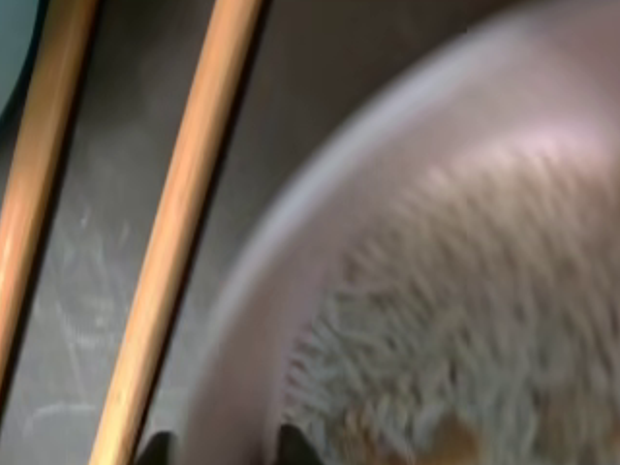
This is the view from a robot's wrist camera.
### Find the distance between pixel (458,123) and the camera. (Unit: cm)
Around 9.9 centimetres.

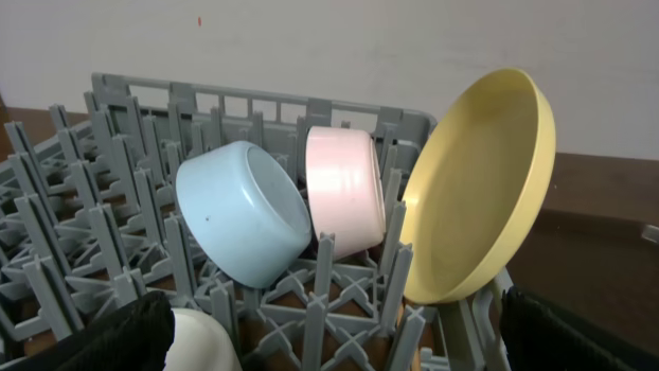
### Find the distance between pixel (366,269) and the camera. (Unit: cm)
Around 31.3 centimetres.

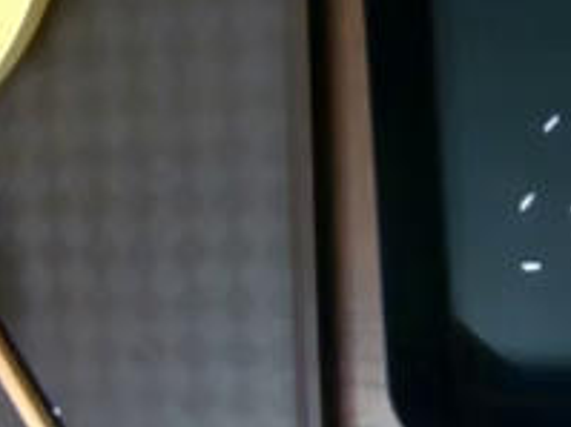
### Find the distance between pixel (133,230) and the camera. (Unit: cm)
Around 35.0 centimetres.

